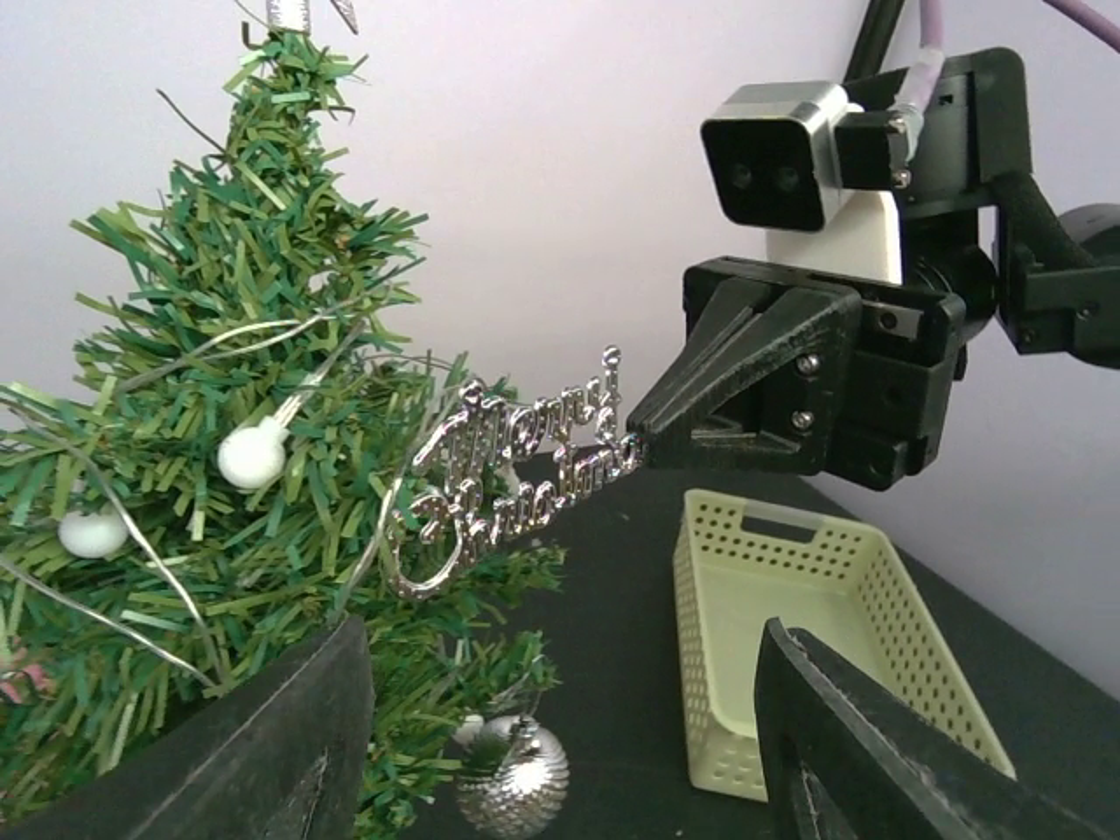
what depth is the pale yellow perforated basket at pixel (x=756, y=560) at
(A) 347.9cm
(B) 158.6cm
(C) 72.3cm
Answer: C
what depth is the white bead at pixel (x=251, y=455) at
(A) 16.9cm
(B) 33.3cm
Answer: A
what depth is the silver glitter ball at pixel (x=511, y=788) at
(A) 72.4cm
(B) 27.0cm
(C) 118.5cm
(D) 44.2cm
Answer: B
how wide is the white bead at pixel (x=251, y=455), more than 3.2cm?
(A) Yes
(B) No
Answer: B
